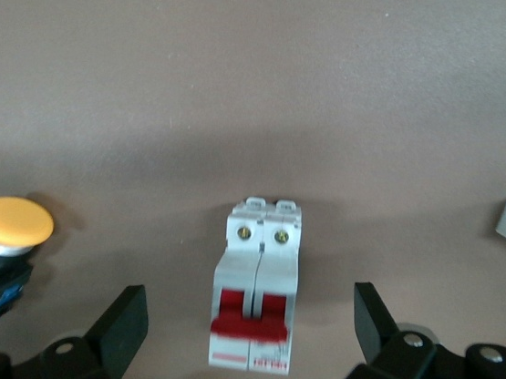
Pushing the rigid circuit breaker in a straight line until it touches the yellow-capped button at <9, 233>: which way does the rigid circuit breaker travel in the camera's view, right or left?
left
In this frame rotated by 180 degrees, is the yellow-capped button at <9, 233> to the right or left of the rigid circuit breaker?
right
